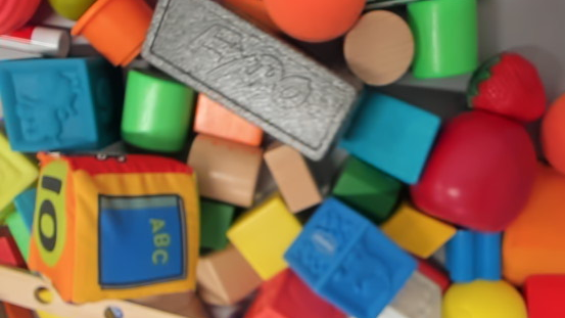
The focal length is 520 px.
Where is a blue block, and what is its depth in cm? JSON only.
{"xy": [349, 260], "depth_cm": 30.9}
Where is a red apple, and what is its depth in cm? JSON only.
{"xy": [478, 171], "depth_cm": 31.1}
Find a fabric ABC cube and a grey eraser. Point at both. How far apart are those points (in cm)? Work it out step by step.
Fabric ABC cube: at (118, 227), depth ≈ 28.6 cm
Grey eraser: at (250, 69), depth ≈ 30.3 cm
Difference across the image ≈ 11.6 cm
Depth difference = 30.3 - 28.6 = 1.7 cm
Straight-line distance = sqrt(difference across the image^2 + depth difference^2) = sqrt(11.6^2 + 1.7^2) = 11.7 cm
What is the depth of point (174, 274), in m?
0.31
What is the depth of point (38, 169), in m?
0.33
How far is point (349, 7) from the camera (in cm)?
28.5
